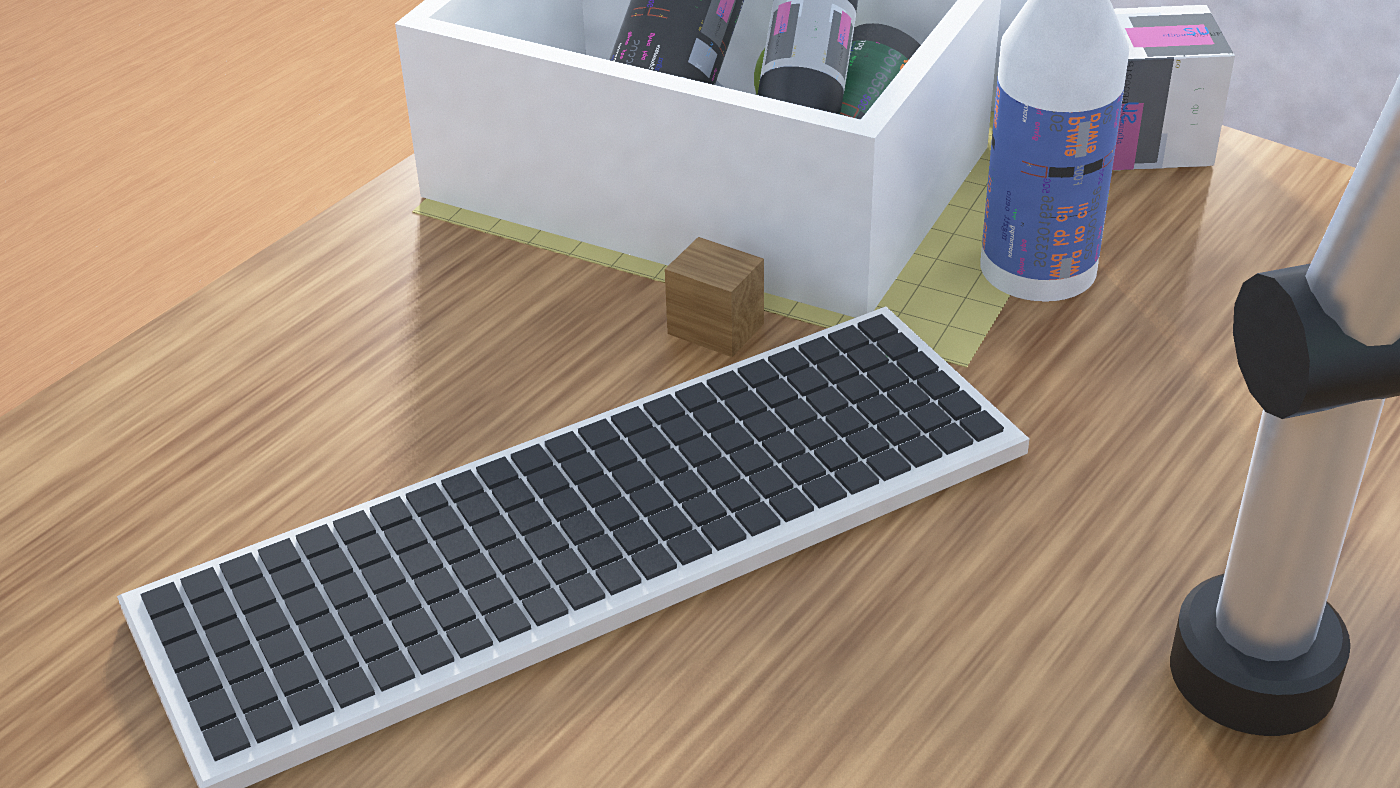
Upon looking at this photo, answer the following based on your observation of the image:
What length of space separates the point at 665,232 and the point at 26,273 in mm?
1680

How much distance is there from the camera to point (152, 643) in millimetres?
818

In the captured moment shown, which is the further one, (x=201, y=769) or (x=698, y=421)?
(x=698, y=421)

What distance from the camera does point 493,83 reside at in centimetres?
103.4

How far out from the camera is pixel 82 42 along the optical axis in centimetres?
295.5

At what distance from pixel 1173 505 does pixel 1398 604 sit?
0.374ft

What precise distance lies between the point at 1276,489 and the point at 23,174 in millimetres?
2322

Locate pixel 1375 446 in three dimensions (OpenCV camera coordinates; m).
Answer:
(0.347, 0.027, 0.922)

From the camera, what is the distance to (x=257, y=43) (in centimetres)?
293.8

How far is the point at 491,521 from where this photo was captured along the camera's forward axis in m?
0.87

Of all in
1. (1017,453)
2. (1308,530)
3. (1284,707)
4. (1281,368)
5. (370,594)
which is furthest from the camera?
(1017,453)

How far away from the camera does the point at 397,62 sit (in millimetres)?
2879

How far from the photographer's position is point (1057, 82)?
93.2 cm

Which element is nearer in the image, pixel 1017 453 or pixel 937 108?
pixel 1017 453

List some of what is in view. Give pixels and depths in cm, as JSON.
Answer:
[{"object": "block", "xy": [715, 296], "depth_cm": 97.0}]

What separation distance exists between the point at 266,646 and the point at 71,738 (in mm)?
92

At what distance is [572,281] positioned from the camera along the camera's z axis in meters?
1.05

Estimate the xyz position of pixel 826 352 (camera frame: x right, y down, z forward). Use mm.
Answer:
(68, -22, 963)
